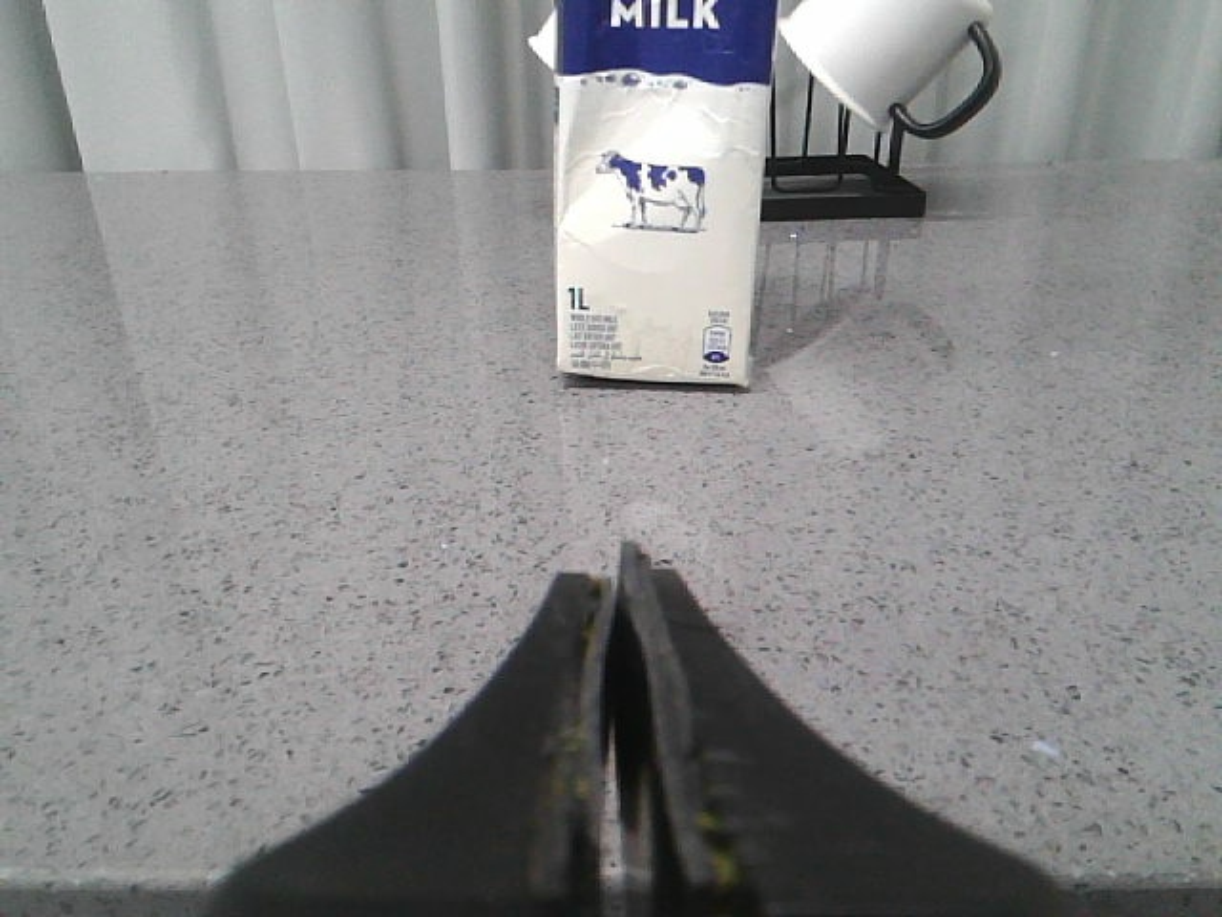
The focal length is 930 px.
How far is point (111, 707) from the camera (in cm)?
21.2
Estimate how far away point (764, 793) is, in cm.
6.8
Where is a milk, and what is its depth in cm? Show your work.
Position in the image: (663, 81)
Endpoints: (555, 189), (759, 193)
Span in the image = sqrt((759 - 555)**2 + (193 - 189)**2) = 204 px
Real span ~ 7.2 cm
Depth = focal length * real span / span in the image = 930 * 7.2 / 204 = 32.8 cm
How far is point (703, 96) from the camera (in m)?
0.312
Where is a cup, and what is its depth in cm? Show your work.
Position in the image: (875, 52)
Endpoints: (810, 68), (999, 68)
Span in the image = 999 - 810 = 189 px
Real span ~ 10.1 cm
Depth = focal length * real span / span in the image = 930 * 10.1 / 189 = 49.7 cm
